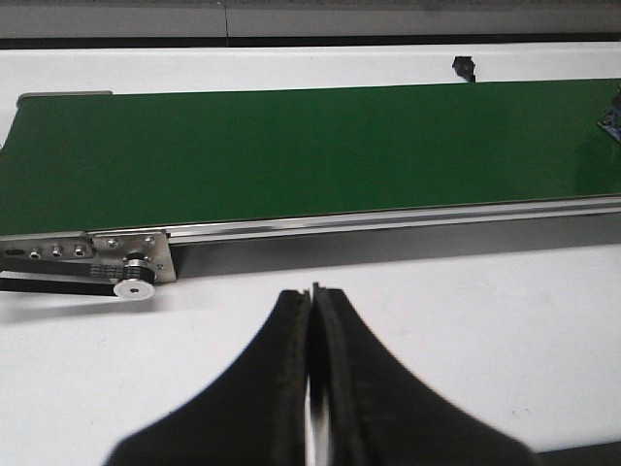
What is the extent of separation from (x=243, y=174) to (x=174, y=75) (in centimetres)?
25.1

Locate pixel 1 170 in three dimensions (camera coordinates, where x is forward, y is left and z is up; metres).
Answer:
(0.364, 0.235, 0.031)

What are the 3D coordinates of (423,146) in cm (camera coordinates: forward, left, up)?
(40.6, -9.5, 5.6)

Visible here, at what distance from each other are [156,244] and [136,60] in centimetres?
31.8

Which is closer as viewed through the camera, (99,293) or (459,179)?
(99,293)

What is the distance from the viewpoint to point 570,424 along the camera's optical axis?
339 mm

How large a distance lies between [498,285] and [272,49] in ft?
1.30

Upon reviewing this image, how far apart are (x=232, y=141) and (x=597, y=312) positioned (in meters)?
0.33

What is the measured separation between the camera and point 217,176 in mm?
373

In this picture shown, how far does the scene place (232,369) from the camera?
3.16 inches

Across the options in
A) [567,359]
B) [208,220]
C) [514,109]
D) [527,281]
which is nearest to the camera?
[208,220]

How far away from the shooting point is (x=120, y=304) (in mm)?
376

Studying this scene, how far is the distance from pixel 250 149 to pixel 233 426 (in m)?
0.34

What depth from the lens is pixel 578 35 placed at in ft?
2.15

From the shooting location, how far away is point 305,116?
16.56 inches

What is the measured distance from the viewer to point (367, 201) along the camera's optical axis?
0.36 metres

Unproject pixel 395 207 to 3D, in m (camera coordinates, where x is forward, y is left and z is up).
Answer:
(0.362, -0.064, 0.003)

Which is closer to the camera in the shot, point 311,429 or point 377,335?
point 311,429

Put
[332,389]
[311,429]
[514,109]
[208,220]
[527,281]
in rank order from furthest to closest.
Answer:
[514,109] → [527,281] → [208,220] → [311,429] → [332,389]

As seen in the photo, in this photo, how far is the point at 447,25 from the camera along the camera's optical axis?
2.044 feet

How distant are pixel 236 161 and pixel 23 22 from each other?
0.37 metres

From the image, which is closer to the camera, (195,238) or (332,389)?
(332,389)

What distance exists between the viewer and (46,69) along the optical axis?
21.67 inches
